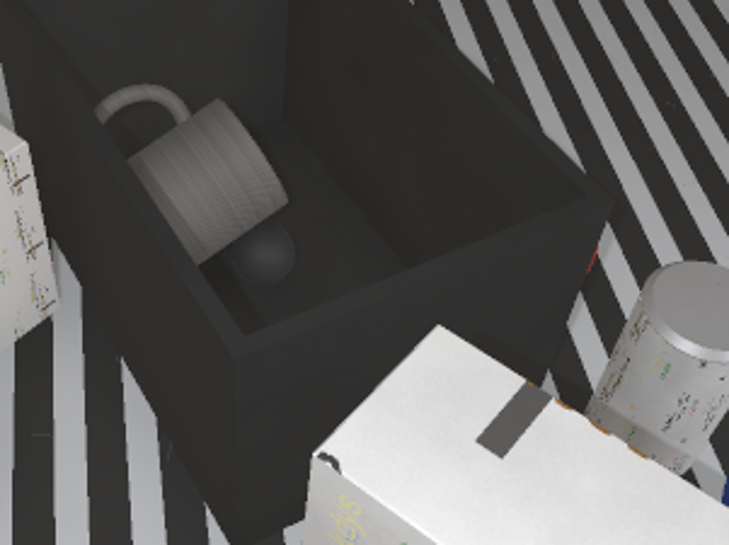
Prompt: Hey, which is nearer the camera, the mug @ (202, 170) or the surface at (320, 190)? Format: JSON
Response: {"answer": "mug @ (202, 170)"}

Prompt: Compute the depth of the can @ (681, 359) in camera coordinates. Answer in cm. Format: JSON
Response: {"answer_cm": 51.6}

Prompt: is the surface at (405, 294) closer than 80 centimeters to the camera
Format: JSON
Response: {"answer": true}

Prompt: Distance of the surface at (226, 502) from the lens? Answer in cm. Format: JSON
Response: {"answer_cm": 51.9}

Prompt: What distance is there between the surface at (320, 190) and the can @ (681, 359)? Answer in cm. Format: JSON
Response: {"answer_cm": 29.8}

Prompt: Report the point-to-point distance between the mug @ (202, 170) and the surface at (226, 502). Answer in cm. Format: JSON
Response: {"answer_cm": 19.1}

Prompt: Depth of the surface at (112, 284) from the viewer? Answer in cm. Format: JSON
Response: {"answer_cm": 57.0}

